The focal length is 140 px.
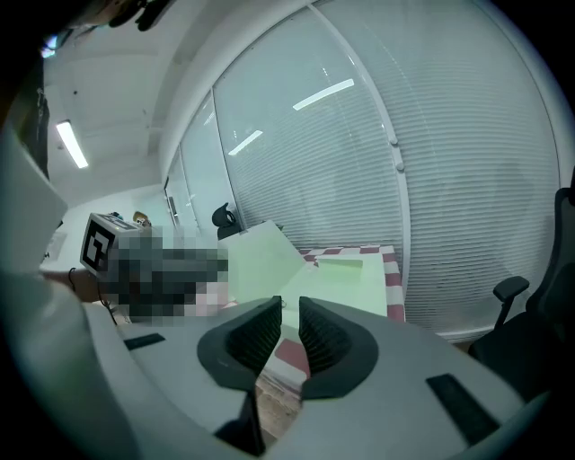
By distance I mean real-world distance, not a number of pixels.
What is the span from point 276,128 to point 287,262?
745mm

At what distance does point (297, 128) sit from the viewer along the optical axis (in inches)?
24.79

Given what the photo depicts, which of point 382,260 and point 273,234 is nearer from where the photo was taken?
point 382,260

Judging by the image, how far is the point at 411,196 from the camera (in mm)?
448

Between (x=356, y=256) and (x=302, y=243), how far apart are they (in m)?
0.429

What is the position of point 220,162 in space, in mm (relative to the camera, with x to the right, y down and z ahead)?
(-592, -582, 1037)

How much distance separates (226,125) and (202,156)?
511 millimetres

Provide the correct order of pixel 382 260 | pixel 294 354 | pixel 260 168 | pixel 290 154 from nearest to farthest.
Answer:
pixel 294 354 < pixel 382 260 < pixel 290 154 < pixel 260 168

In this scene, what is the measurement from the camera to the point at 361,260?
0.394 metres

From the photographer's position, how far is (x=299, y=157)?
2.238ft

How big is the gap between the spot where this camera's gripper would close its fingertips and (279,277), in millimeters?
341

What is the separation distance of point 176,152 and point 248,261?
96.16 inches

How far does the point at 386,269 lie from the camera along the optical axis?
38.4 cm

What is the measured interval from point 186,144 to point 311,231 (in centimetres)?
195.0

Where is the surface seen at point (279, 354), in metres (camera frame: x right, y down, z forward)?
(-0.018, 0.255, 0.218)

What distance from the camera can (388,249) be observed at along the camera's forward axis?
0.498 m

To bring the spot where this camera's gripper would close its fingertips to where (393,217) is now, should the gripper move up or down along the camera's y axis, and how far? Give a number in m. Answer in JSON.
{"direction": "up", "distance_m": 0.104}

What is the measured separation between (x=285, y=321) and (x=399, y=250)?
614 mm

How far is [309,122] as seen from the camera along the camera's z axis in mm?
589

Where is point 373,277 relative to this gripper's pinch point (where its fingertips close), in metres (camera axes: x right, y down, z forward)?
(0.219, 0.068, 0.192)

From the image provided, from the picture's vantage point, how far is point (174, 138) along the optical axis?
153.5cm

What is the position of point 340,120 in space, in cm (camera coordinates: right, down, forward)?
(23.9, -50.7, 51.4)

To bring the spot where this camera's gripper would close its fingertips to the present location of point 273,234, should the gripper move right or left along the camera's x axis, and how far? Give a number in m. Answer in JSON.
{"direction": "left", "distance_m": 0.051}

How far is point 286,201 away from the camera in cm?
81.0

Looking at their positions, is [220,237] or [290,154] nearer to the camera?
[290,154]

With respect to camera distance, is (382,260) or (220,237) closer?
(382,260)

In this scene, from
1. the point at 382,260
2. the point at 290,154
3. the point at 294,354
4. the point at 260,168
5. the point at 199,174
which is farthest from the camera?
the point at 199,174
